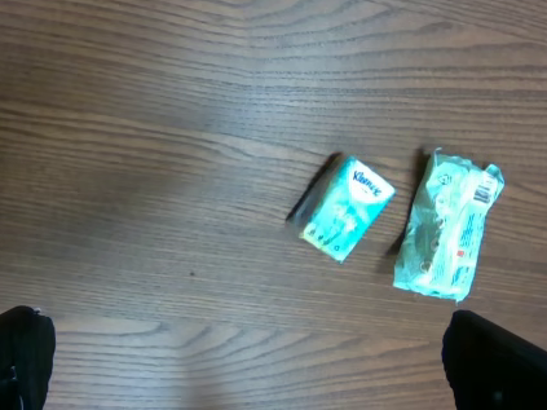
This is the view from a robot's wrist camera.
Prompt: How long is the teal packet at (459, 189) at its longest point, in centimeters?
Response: 11.5 centimeters.

